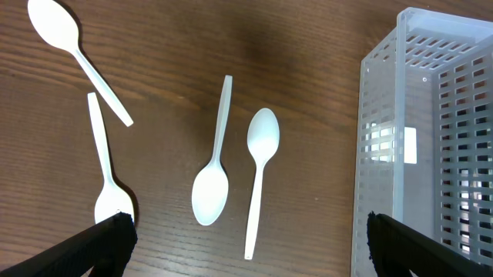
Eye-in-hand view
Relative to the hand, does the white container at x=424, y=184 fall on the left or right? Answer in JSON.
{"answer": "right"}
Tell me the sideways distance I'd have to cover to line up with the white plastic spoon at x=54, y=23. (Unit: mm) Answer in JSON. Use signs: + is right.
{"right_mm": -215}
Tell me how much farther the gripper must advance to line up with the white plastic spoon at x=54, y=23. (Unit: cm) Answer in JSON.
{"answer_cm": 23.2}
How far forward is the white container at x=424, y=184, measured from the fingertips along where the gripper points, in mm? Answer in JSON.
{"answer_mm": 182}
